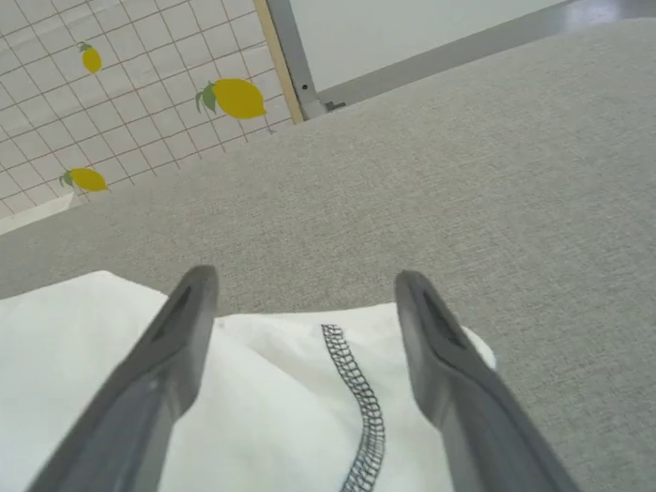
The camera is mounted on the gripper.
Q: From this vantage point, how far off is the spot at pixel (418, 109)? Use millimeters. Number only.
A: 341
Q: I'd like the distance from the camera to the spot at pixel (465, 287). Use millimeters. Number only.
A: 209
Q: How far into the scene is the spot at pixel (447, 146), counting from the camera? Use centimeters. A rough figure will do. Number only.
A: 29
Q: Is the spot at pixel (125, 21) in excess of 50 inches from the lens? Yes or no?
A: no
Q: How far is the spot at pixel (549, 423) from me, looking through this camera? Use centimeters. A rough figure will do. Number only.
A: 16
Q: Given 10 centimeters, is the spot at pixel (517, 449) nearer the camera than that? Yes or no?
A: yes
